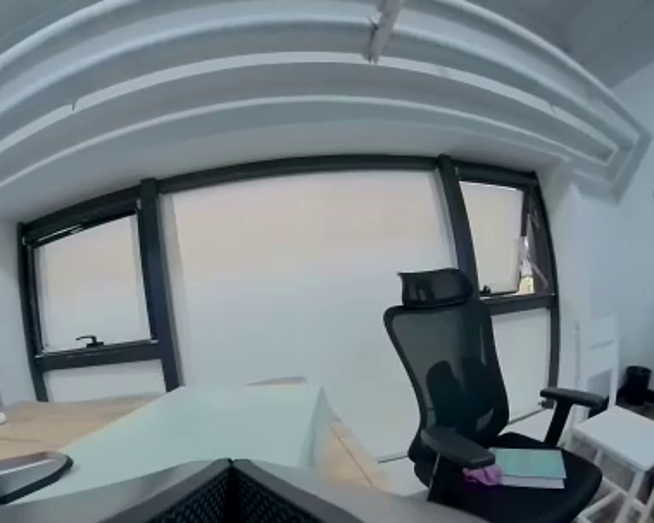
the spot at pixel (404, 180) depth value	1.510 m
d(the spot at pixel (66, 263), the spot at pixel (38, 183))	0.442 m
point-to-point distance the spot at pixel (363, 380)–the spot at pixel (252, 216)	0.969 m
